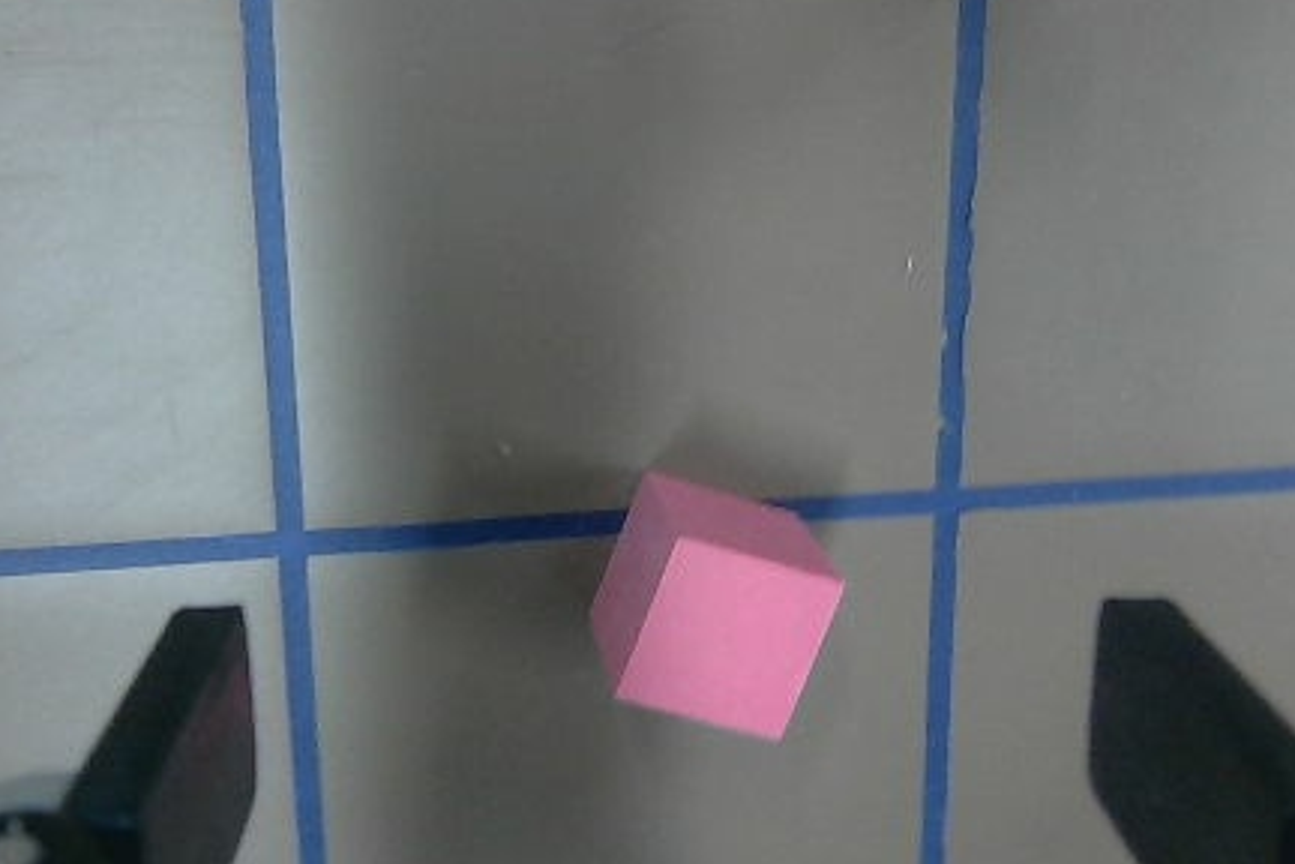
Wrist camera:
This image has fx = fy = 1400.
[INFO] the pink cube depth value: 442 mm
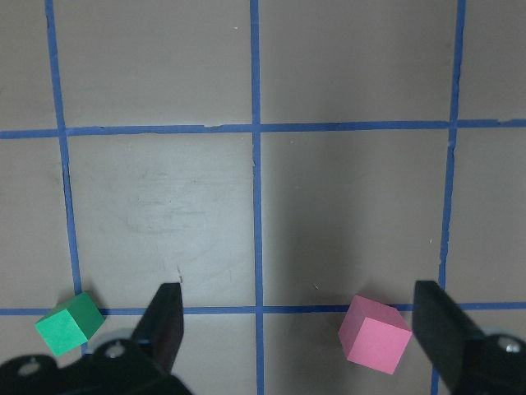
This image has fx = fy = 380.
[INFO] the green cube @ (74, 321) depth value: 453 mm
